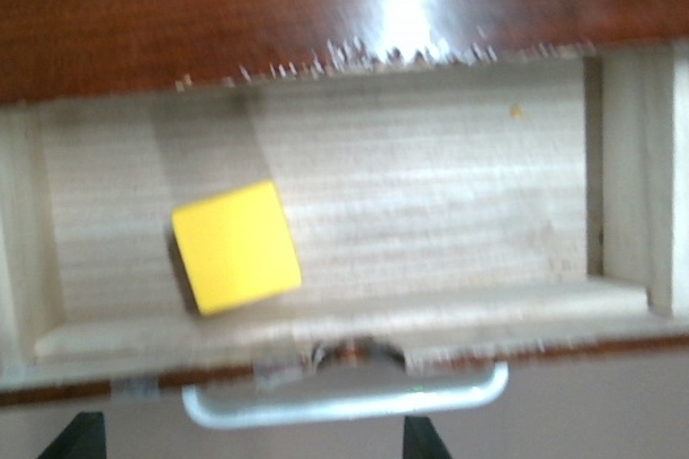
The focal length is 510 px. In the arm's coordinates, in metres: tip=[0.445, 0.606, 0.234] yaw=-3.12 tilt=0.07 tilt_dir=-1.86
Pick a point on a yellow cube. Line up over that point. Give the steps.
Yellow cube: at (232, 235)
Spot straight below the gripper: (263, 377)
Error right in the image ≈ -0.014 m
Error up in the image ≈ 0.059 m
Image right, in the arm's axes = (cos(yaw), sin(yaw)) = (cos(-3.12), sin(-3.12)) = (-1.000, -0.022)
Image up, in the arm's axes = (-sin(yaw), cos(yaw)) = (0.022, -1.000)
Move = error right × image right + error up × image up = -0.014 × (-1.000, -0.022) + 0.059 × (0.022, -1.000) = (0.015, -0.059) m
New position = tip + move = (0.445, 0.606) + (0.015, -0.059) = (0.460, 0.547) m
Distance to move = √(0.015² + (-0.059)²) = 0.061 m
Lined up to begin with (within 0.02 m)? 0.061 ≥ 0.02, so no
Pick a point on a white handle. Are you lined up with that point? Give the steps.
White handle: at (474, 388)
Spot straight below the gripper: (263, 377)
Error right in the image ≈ 0.108 m
Error up in the image ≈ -0.021 m
Image right, in the arm's axes = (cos(yaw), sin(yaw)) = (cos(-3.12), sin(-3.12)) = (-1.000, -0.022)
Image up, in the arm's axes = (-sin(yaw), cos(yaw)) = (0.022, -1.000)
Move = error right × image right + error up × image up = 0.108 × (-1.000, -0.022) + (-0.021) × (0.022, -1.000) = (-0.108, 0.019) m
New position = tip + move = (0.445, 0.606) + (-0.108, 0.019) = (0.337, 0.625) m
Distance to move = √((-0.108)² + 0.019²) = 0.110 m
Lined up (within 0.02 m)? 0.110 ≥ 0.02, so no
